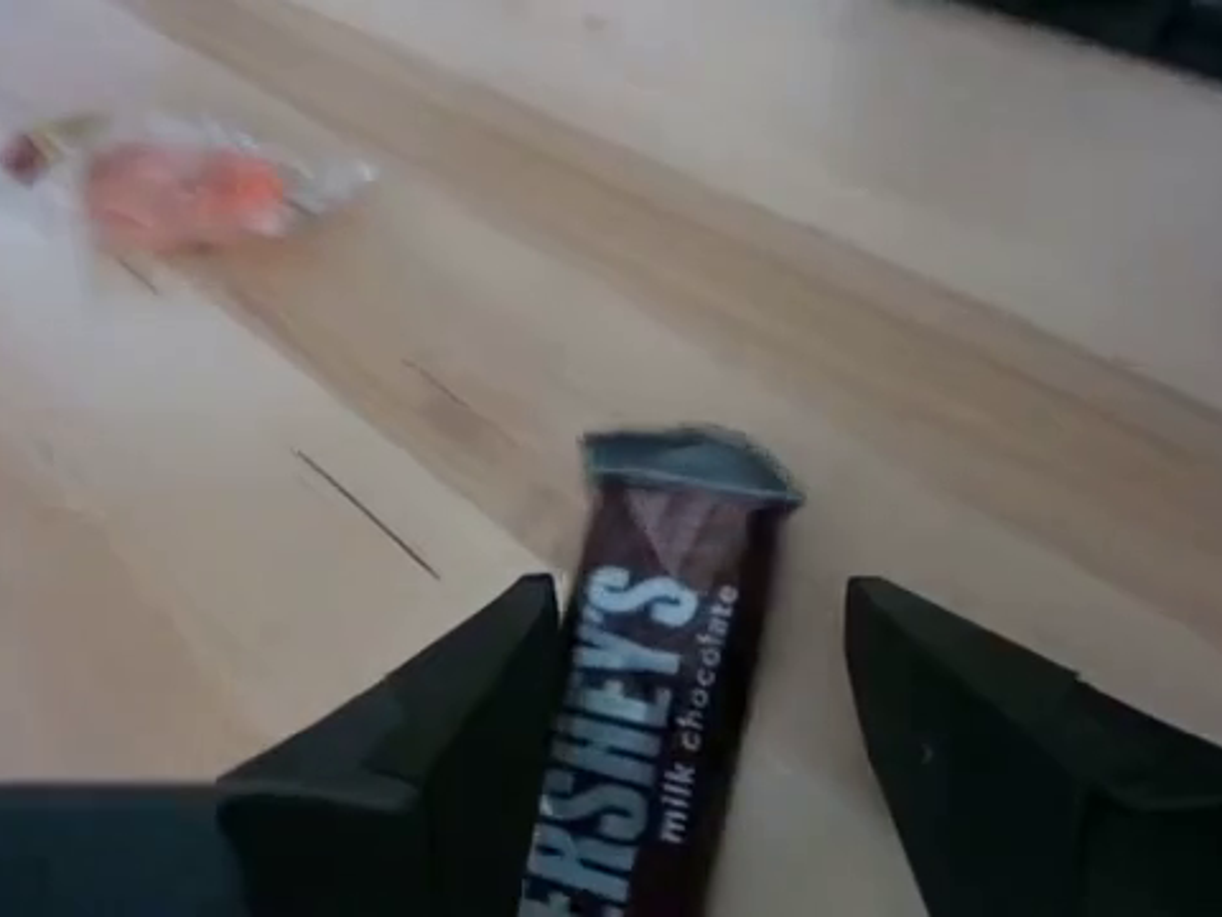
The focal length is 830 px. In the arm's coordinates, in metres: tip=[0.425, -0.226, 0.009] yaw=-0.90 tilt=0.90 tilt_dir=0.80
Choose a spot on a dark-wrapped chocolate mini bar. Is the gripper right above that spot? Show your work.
Dark-wrapped chocolate mini bar: at (655, 701)
Where the gripper would land: (707, 609)
Error right in the image ≈ -0.006 m
Error up in the image ≈ -0.013 m
Image right, in the arm's axes = (cos(yaw), sin(yaw)) = (cos(-0.90), sin(-0.90)) = (0.622, -0.783)
Image up, in the arm's axes = (-sin(yaw), cos(yaw)) = (0.783, 0.622)
Move = error right · image right + error up · image up = -0.006 · (0.622, -0.783) + (-0.013) · (0.783, 0.622) = (-0.014, -0.003) m
New position = tip + move = (0.425, -0.226) + (-0.014, -0.003) = (0.411, -0.229) m
Distance to move = √((-0.014)² + (-0.003)²) = 0.014 m
Lined up (within 0.02 m)? 0.014 < 0.02, so yes
